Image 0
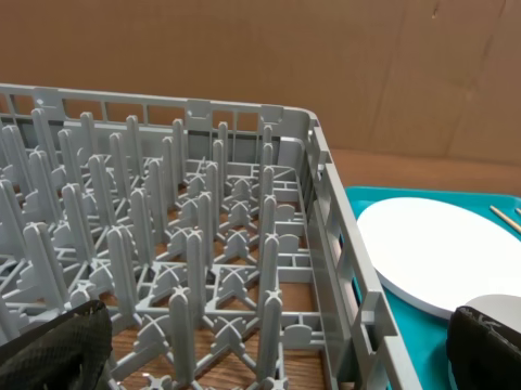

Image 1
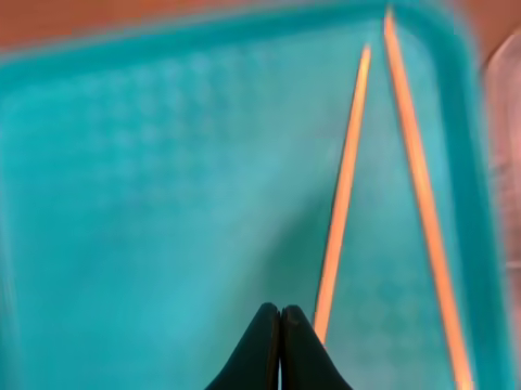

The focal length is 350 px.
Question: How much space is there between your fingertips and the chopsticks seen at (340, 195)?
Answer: Roughly 10.6 cm

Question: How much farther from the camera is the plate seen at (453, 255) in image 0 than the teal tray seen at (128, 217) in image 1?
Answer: 17.7 cm

